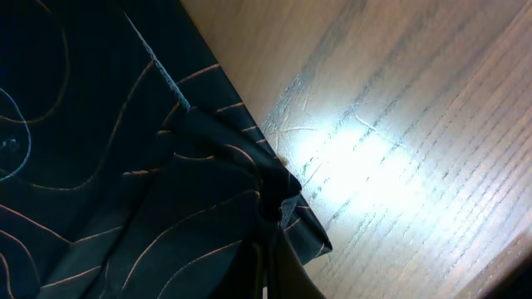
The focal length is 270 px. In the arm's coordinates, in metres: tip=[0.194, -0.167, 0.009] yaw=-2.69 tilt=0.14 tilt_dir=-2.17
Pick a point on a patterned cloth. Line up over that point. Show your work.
Patterned cloth: pixel (146, 179)
Going straight down, the gripper lands at: (257, 214)
Gap right in the picture ≈ -0.043 m
Gap up in the picture ≈ 0.016 m
Picture right, in the arm's axes = (cos(yaw), sin(yaw)) = (cos(-2.69), sin(-2.69)) = (-0.900, -0.436)
Picture up, in the arm's axes = (-sin(yaw), cos(yaw)) = (0.436, -0.900)
Move = gap right × picture right + gap up × picture up = -0.043 × (-0.900, -0.436) + 0.016 × (0.436, -0.900) = (0.046, 0.004) m
Target = tip + move = (0.194, -0.167) + (0.046, 0.004) = (0.240, -0.163) m
Length of the move = √(0.046² + 0.004²) = 0.046 m
Lined up before moving (within 0.02 m)? 0.046 ≥ 0.02, so no
